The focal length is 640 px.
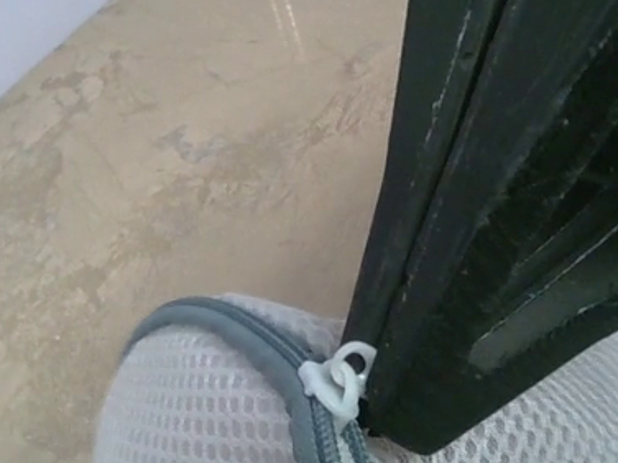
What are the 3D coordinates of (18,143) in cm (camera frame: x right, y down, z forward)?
(-25.2, -7.5, 57.7)

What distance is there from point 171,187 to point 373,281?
408 mm

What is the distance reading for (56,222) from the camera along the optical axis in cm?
49.0

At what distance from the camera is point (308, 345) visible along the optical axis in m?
0.108

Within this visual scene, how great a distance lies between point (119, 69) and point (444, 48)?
0.579m

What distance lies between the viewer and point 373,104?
493 millimetres

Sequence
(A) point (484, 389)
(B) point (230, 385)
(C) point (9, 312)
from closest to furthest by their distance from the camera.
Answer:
(A) point (484, 389), (B) point (230, 385), (C) point (9, 312)

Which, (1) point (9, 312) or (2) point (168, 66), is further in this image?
(2) point (168, 66)

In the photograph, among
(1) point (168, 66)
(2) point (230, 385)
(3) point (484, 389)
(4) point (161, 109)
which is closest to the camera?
(3) point (484, 389)

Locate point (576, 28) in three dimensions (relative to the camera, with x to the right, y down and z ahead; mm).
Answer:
(30, -22, 72)

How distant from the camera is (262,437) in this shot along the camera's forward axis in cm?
10.2

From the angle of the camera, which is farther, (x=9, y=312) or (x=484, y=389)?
(x=9, y=312)

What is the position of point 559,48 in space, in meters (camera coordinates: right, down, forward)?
(0.028, -0.021, 0.073)

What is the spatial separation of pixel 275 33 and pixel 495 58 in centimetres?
54.1

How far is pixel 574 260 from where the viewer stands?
0.101 metres

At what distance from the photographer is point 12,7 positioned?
0.640m

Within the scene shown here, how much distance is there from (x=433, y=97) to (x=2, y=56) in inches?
25.52

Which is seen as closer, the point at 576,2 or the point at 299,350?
the point at 576,2

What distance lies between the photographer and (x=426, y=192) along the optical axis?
0.297ft

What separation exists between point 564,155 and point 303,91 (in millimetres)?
464

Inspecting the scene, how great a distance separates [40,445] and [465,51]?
1.151 feet

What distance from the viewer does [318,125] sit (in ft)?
1.611

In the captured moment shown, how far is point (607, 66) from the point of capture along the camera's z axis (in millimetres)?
71
